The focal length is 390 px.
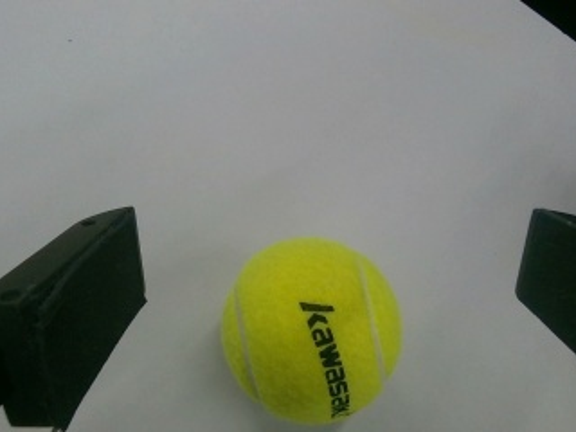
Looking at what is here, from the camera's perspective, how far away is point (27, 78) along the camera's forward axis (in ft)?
0.669

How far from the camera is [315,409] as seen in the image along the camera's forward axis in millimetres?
121

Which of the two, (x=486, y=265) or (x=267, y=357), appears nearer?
(x=267, y=357)

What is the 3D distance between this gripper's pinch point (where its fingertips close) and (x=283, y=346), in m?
0.039

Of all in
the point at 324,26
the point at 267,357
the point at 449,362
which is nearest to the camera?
the point at 267,357

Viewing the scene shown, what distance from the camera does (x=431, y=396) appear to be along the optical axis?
0.181 m

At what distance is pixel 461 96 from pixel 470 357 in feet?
0.609

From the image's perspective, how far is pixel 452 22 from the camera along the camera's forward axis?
322mm

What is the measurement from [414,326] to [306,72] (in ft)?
0.555

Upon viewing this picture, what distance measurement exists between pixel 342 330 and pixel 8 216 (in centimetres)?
15.4

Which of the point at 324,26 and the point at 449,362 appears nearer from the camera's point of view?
the point at 449,362

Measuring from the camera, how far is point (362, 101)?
0.844ft

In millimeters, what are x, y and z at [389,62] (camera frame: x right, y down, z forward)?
(74, -111, 282)

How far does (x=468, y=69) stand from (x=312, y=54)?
0.422 feet

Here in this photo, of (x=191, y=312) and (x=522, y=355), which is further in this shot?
(x=522, y=355)

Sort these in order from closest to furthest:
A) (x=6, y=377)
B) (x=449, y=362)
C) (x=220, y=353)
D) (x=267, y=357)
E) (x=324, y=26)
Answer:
(x=6, y=377)
(x=267, y=357)
(x=220, y=353)
(x=449, y=362)
(x=324, y=26)

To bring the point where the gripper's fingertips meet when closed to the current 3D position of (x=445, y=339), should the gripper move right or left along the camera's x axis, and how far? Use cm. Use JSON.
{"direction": "right", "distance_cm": 7.0}

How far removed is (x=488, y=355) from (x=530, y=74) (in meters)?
0.241

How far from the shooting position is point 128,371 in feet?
0.513

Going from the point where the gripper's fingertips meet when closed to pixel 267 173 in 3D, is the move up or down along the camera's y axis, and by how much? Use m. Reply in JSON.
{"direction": "up", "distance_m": 0.025}

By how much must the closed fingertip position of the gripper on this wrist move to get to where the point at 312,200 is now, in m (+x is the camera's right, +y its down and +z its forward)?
(0.003, -0.010, 0.103)

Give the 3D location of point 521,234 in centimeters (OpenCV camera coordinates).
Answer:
(14.5, 1.2, 24.1)

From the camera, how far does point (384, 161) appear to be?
0.240 metres

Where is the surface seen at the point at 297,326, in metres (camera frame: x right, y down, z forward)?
(0.003, 0.033, 0.117)

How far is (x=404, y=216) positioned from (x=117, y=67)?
18.4cm

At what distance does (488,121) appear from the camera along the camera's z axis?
0.280 meters

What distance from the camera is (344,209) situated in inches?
8.53
